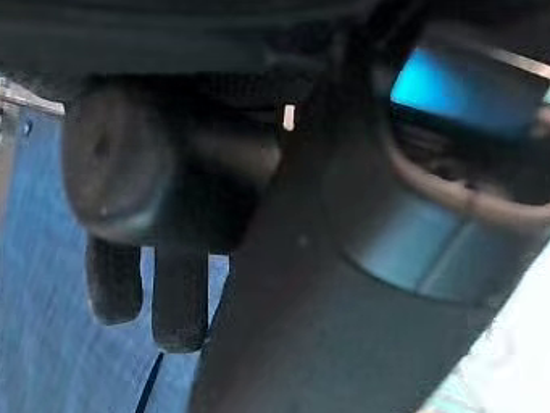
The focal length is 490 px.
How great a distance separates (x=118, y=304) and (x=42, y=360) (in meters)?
0.26

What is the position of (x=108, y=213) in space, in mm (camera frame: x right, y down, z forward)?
(-21, 1, 61)

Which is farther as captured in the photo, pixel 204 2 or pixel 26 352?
pixel 26 352

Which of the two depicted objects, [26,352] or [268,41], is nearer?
[268,41]

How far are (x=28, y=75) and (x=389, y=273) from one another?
4.6cm

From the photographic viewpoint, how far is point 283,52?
55mm

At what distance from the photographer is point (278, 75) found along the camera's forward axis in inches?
2.43

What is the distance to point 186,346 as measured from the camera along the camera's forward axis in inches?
4.52

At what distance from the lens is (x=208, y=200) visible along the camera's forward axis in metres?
0.07

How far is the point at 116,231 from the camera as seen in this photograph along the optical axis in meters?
0.06

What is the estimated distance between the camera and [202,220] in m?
0.07

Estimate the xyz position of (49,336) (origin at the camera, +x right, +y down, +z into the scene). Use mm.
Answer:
(-159, 91, 324)

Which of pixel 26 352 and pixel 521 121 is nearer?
pixel 521 121

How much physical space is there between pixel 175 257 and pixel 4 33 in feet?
0.23

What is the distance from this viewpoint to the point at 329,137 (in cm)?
5.2

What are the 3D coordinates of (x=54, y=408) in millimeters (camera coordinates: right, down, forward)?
(-150, 137, 308)

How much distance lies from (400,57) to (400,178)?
12 millimetres

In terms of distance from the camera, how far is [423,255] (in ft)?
0.15

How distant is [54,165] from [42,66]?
13.19 inches

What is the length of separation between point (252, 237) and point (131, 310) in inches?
2.72

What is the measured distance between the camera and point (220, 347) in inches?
2.51
